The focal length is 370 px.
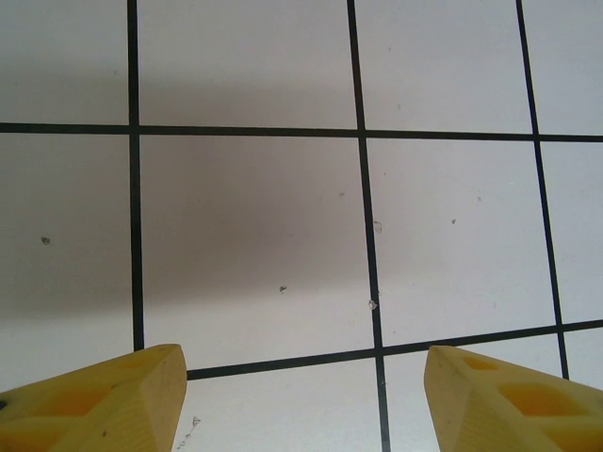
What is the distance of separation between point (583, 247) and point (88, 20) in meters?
0.261

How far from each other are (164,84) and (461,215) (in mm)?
149

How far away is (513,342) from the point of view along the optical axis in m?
0.180

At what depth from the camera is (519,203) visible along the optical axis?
190 millimetres

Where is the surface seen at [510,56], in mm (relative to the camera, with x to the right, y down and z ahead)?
(113, -93, 198)

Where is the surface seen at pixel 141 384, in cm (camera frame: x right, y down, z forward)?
(-3.0, 3.0, 7.1)

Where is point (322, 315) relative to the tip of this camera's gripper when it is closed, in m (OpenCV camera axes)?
(0.009, 0.004, 0.067)

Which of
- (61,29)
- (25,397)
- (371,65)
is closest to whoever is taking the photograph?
(25,397)

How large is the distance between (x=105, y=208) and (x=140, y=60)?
64 millimetres

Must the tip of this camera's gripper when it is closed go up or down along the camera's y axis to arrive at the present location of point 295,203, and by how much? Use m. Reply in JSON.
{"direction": "up", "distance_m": 0.045}

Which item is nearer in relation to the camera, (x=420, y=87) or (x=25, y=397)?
(x=25, y=397)

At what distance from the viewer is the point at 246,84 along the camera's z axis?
16.5cm

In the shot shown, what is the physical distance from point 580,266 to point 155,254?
21.1cm

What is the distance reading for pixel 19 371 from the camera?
0.134 metres

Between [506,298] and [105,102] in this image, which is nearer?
[105,102]

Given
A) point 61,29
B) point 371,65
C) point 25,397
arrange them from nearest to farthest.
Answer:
point 25,397 < point 61,29 < point 371,65

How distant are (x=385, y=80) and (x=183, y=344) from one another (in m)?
0.151

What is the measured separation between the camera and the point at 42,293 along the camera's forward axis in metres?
0.139

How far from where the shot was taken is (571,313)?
0.190m

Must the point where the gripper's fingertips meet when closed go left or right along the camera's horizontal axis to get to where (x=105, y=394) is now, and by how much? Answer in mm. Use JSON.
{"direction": "left", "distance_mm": 38}

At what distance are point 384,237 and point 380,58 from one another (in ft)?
0.287

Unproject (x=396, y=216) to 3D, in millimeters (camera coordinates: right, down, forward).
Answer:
(45, -6, 174)

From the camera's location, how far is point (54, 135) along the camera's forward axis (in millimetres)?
145

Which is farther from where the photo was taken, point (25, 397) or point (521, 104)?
point (521, 104)

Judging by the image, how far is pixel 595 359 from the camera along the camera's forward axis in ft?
0.616

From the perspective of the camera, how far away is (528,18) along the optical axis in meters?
0.204

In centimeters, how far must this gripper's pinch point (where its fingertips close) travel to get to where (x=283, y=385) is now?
6.9
